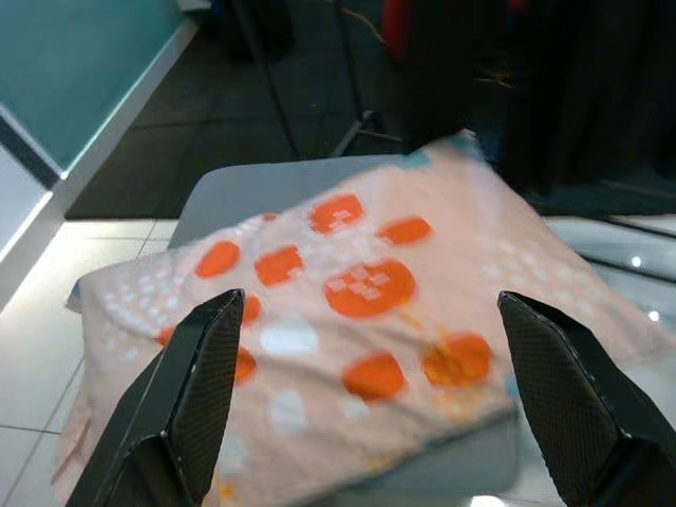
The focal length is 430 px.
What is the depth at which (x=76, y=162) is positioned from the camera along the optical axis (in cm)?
145.8

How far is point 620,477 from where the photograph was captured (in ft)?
0.223

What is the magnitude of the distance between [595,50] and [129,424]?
19.84 inches

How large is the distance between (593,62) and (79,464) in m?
0.724

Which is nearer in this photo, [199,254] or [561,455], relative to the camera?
[561,455]

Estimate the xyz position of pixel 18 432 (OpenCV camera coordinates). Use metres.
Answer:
(-0.744, 0.432, 1.004)

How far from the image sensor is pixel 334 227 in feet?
1.596

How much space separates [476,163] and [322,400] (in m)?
0.339

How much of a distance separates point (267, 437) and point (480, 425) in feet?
0.748

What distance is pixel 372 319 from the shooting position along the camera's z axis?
413 millimetres

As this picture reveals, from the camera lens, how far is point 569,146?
50.6 cm

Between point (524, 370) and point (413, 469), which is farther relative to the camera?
point (413, 469)

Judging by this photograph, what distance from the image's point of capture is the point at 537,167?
1.793 feet

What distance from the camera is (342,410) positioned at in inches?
15.26

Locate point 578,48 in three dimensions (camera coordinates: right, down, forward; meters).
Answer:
(0.238, -0.197, 0.423)

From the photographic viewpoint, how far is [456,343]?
395 millimetres

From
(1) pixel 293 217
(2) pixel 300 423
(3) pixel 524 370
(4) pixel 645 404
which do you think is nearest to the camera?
(4) pixel 645 404

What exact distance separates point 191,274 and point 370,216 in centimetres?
22.3

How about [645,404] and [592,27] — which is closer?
[645,404]

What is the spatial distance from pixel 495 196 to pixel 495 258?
0.088 meters

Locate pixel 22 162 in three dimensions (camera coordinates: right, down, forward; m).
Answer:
(-0.945, -0.256, 1.289)

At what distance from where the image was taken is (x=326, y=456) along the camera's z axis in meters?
0.381

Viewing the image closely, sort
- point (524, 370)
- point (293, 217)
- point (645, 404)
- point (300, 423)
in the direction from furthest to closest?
point (293, 217), point (300, 423), point (524, 370), point (645, 404)
